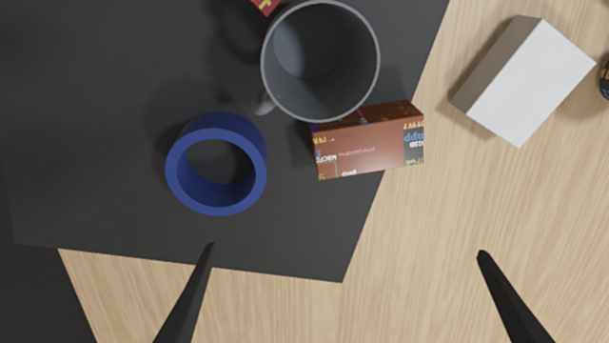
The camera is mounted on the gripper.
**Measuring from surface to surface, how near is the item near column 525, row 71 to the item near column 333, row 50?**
124 millimeters

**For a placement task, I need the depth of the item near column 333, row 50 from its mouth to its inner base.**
99 millimeters

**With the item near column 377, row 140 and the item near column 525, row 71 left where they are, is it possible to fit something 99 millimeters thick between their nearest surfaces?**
nope

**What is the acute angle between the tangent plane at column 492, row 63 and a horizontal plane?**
90°

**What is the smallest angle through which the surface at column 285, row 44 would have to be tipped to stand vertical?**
90°

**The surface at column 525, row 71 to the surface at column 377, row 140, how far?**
151 millimeters

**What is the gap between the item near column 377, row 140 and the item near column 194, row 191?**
49 millimeters

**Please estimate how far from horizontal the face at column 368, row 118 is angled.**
89°

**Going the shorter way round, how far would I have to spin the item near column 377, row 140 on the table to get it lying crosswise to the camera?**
8°

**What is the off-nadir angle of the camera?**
28°

